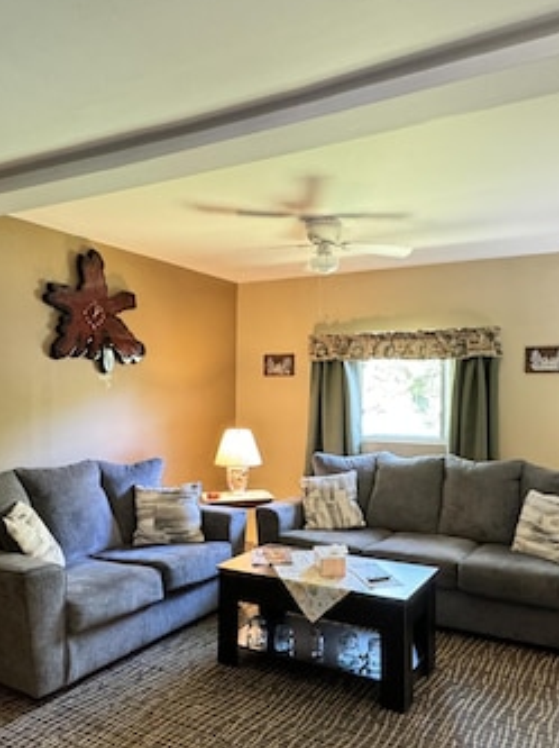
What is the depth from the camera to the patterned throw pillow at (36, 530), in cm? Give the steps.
Edge pixels: (14, 503), (62, 566)
Physical size parallel to the image plane ≈ 40.4 cm
Size in pixels = √((62 - 14)² + (566 - 503)²) = 79 px
Focal length ≈ 580 px
Depth = focal length · physical size / size in pixels = 580 · 40.4 / 79 = 296.6 cm
